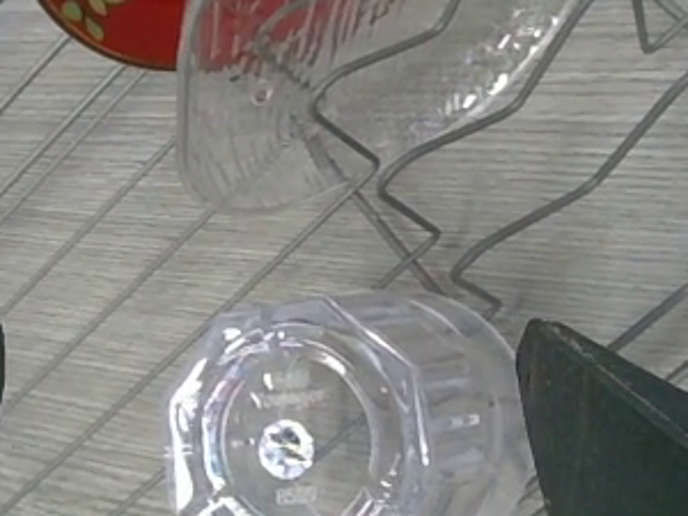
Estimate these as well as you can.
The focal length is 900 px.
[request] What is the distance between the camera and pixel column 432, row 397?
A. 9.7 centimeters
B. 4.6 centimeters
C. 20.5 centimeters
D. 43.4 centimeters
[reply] C
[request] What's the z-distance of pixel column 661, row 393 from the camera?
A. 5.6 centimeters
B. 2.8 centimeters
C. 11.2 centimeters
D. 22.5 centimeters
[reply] C
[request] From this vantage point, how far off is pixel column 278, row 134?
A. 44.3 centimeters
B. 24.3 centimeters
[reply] B
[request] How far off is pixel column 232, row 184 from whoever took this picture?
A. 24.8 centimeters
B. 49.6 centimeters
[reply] A
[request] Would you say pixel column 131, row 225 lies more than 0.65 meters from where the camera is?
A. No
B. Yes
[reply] A
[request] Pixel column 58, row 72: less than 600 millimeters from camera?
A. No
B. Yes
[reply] B
